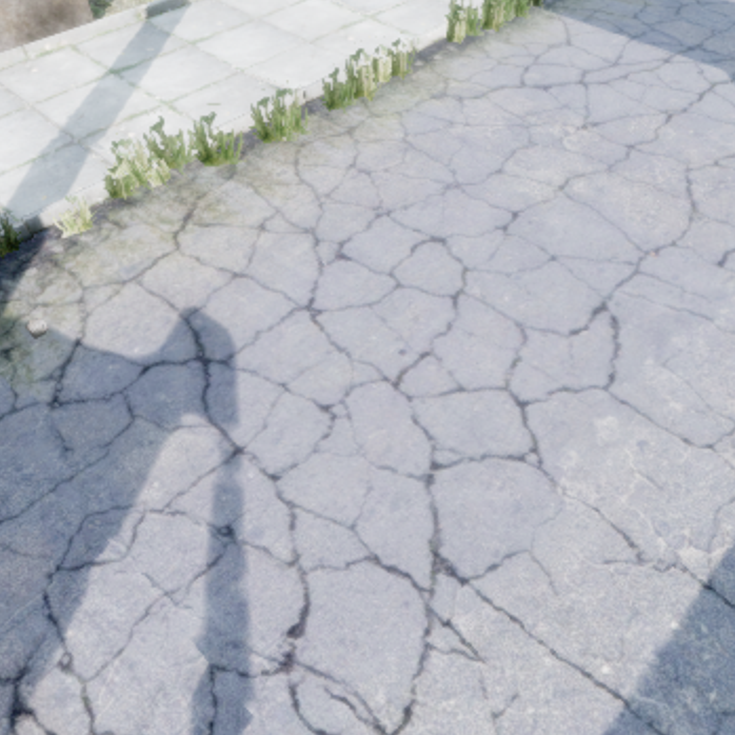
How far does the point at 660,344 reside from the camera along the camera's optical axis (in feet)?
15.3

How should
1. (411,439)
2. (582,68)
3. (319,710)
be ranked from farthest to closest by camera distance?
(582,68), (411,439), (319,710)

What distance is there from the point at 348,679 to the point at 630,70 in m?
6.98

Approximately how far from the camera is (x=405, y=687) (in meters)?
3.31

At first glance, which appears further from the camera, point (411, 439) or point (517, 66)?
point (517, 66)

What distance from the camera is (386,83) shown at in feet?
24.0

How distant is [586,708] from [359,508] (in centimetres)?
156

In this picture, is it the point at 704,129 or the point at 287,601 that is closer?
the point at 287,601

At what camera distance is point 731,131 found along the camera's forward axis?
21.1ft

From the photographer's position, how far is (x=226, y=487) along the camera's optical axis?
4094mm

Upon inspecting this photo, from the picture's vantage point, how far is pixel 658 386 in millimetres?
4433

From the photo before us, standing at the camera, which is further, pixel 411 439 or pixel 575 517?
pixel 411 439

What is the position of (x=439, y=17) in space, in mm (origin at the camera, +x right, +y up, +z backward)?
(926, 4423, -8375)

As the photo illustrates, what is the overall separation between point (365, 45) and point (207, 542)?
6351mm

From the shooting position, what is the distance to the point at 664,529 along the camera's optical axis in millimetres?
3767

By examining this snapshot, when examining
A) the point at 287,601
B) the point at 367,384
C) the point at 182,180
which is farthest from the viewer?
the point at 182,180

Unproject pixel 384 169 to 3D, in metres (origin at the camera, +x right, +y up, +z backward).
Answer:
(0.17, 1.85, -6.22)

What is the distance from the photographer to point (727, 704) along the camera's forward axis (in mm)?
3173

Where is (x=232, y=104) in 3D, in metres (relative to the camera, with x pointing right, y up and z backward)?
(-1.39, 2.77, -7.10)

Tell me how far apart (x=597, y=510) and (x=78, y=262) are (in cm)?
433

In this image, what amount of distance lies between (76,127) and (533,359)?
205 inches

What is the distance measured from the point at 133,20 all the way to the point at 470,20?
4.18m

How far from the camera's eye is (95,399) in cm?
458
